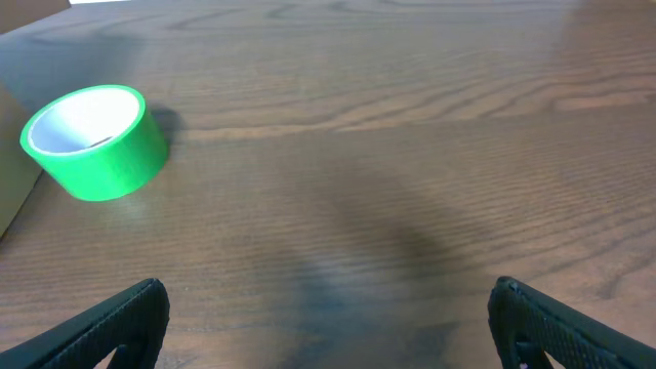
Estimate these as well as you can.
lateral correction for the tape roll @ column 74, row 137: left
the tape roll @ column 74, row 137 camera range: 11.5 inches
